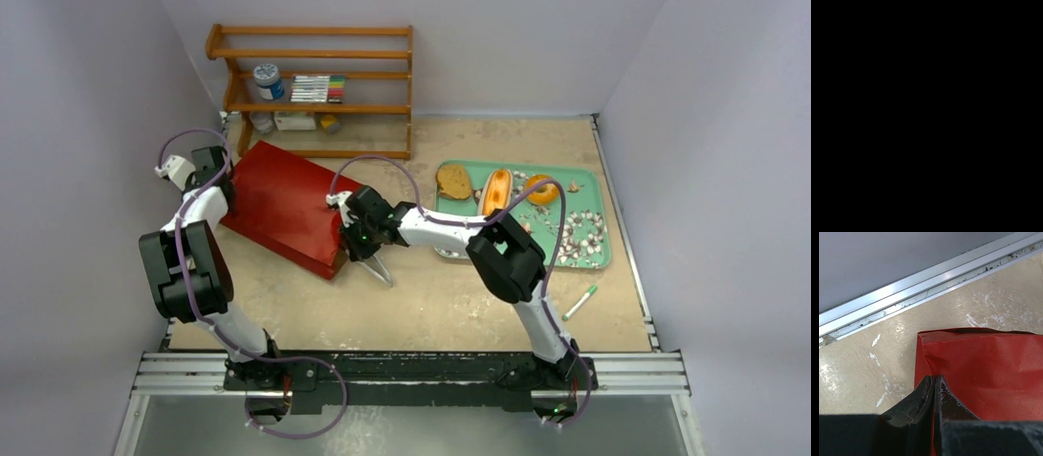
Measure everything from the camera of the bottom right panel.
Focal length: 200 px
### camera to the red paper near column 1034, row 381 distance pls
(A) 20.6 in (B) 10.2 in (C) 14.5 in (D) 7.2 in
D

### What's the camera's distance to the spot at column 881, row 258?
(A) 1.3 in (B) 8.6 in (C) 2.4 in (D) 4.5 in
B

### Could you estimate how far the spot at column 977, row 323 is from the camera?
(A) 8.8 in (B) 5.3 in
A

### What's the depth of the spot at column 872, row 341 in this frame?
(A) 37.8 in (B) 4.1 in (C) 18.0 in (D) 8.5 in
D

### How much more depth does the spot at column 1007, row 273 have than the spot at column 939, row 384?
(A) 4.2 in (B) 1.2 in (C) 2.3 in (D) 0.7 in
A

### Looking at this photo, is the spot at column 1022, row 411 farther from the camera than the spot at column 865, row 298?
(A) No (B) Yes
A

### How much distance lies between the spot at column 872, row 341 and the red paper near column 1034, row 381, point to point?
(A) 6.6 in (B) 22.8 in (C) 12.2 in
A

